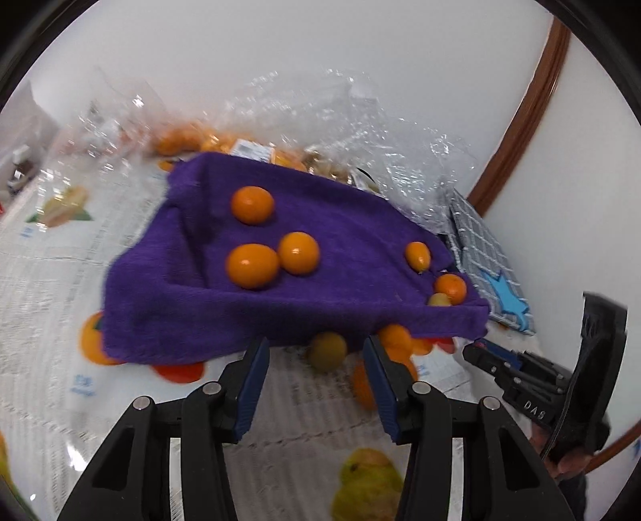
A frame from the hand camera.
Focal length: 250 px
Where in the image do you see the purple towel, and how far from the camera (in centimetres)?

(208, 305), 11.7 cm

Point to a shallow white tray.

shallow white tray not visible

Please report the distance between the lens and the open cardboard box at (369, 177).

open cardboard box not found

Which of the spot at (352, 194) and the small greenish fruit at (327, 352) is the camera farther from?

the spot at (352, 194)

